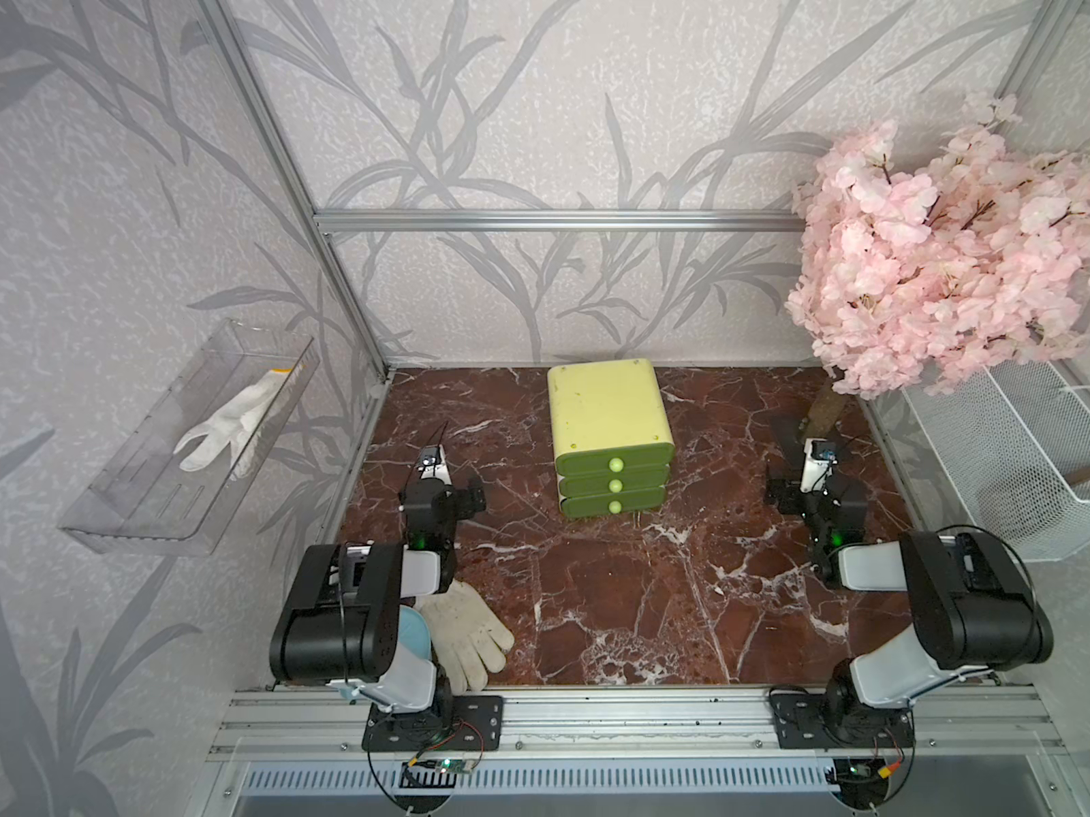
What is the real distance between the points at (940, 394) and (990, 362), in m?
0.082
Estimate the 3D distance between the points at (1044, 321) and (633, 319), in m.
0.727
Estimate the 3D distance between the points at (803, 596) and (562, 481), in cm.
46.9
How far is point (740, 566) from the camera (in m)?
0.916
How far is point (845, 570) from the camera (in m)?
0.686
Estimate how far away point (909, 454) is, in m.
1.093
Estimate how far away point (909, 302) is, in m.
0.700
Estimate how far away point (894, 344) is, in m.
0.717
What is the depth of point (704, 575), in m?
0.903
